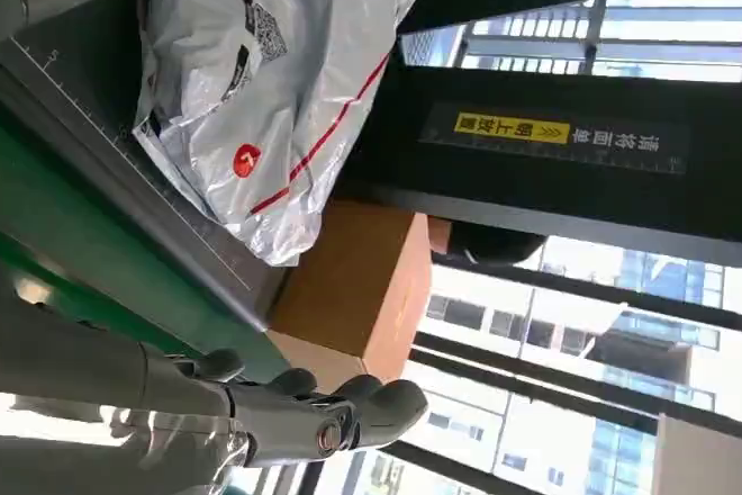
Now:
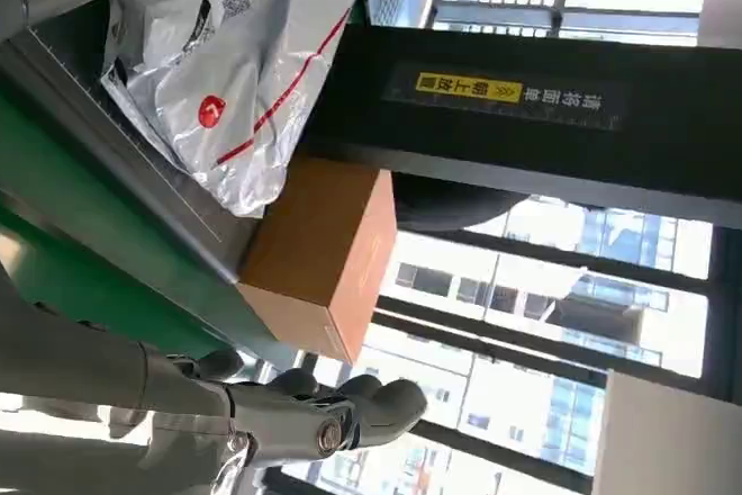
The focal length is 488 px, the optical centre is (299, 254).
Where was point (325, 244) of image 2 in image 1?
[360, 290]
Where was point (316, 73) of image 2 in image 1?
[354, 118]
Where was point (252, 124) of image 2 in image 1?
[288, 172]
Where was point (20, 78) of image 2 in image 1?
[50, 135]
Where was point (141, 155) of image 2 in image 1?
[167, 205]
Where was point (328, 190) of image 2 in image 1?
[363, 233]
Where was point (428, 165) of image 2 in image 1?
[470, 209]
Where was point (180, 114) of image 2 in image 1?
[214, 164]
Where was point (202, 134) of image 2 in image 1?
[237, 184]
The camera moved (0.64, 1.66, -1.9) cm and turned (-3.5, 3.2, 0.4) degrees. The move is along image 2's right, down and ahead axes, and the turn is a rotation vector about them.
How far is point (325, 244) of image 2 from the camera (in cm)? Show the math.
In image 1: (360, 290)
Lens distortion: small
Corrected for the turn = (360, 290) rotated by (3.5, -3.2, -0.4) degrees = (332, 260)
Parallax in y = 260 - 244 = 16 px
Pixels from centre = 260 - 254 = 6 px
Depth = (focal length * move down - pixels from centre * move ahead) / parallax = (488 * 1.66 - 6 * (-1.9)) / 16 = (810.08 - (-11.4)) / 16 = 821.48 / 16 = 51.3 cm
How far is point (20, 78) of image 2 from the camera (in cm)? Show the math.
In image 1: (50, 135)
Lens distortion: small
Corrected for the turn = (50, 135) rotated by (3.5, -3.2, -0.4) degrees = (9, 101)
Parallax in y = 101 - 78 = 23 px
Pixels from centre = 101 - 254 = -153 px
Depth = (focal length * move down - pixels from centre * move ahead) / parallax = (488 * 1.66 - (-153) * (-1.9)) / 23 = (810.08 - 290.7) / 23 = 519.38 / 23 = 22.6 cm
